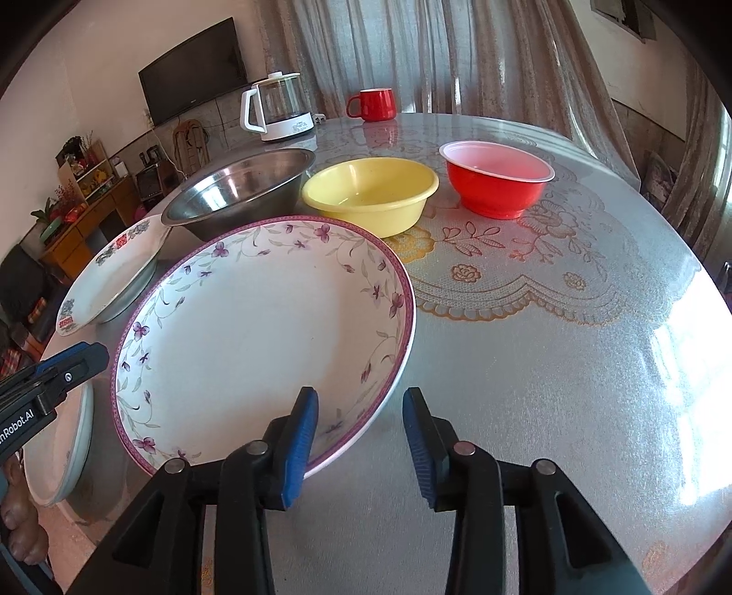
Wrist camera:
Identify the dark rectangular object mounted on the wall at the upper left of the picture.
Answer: A flat-screen television
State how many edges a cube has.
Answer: A cube has twelve edges.
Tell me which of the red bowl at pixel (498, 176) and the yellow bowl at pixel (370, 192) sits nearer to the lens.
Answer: The red bowl.
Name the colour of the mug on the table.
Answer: The mug is red.
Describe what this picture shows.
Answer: A black gripper with blue-padded jaws is in front of a large floral-patterned dish on a shiny table, with several bowls, a mug and a glass kettle behind it and a curtain and wall-mounted screen in the background.
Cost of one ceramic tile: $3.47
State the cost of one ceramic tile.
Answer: $3.47
